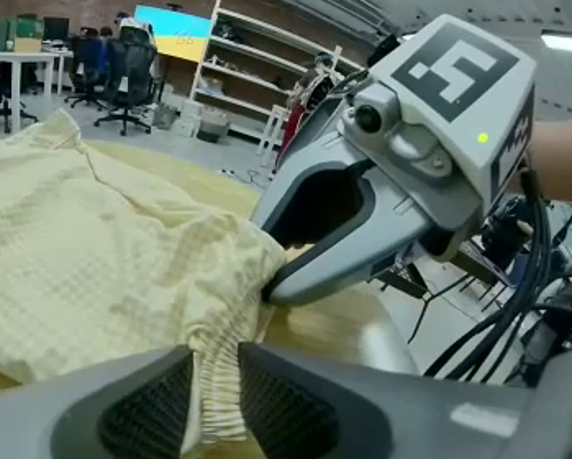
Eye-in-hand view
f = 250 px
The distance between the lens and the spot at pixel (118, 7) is 2.7 m.
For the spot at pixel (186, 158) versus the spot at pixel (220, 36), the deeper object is the spot at pixel (220, 36).
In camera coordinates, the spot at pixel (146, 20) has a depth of 2.7 m.
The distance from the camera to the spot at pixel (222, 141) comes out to 3.4 m.
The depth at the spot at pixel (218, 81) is 3.6 m.
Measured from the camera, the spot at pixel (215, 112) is 3.1 m away.
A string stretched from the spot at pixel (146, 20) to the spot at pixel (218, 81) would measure 1.5 m.
